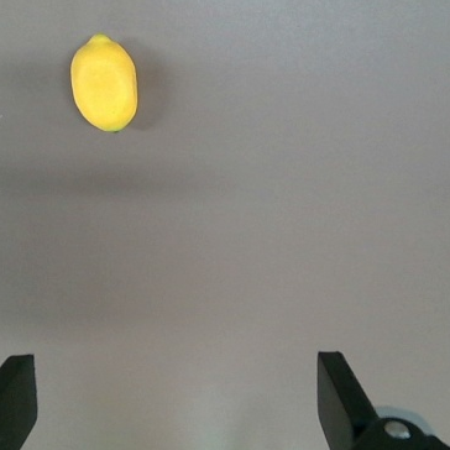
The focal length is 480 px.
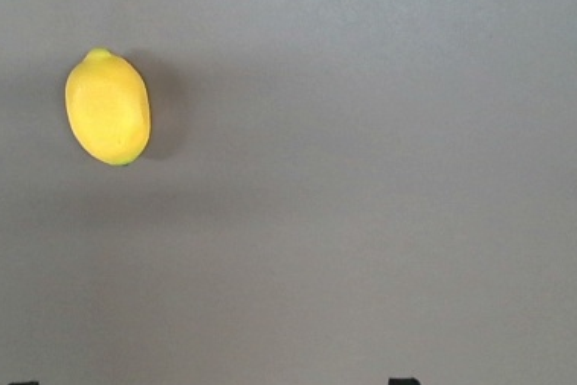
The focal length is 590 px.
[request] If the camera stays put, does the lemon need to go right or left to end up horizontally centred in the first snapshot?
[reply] right
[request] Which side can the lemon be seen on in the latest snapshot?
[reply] left
